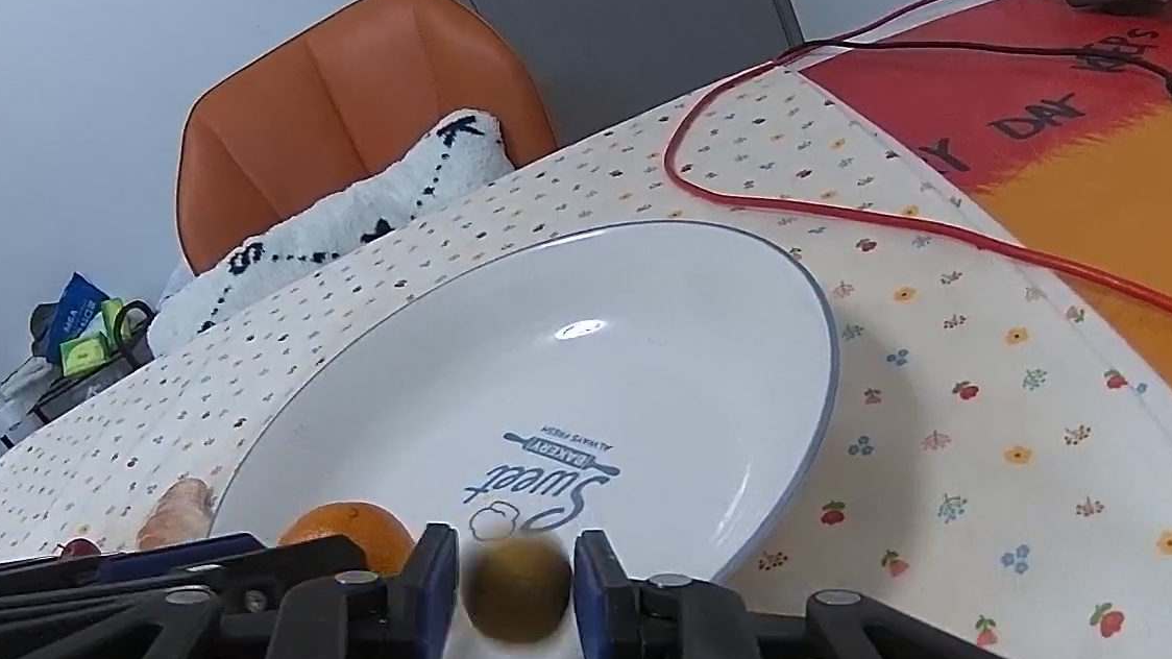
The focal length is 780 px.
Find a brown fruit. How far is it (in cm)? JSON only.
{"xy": [513, 585], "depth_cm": 12.8}
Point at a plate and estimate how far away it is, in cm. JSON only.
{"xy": [640, 383], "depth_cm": 26.1}
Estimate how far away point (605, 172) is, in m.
0.455
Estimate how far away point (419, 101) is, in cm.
93.0
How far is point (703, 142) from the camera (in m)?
0.432
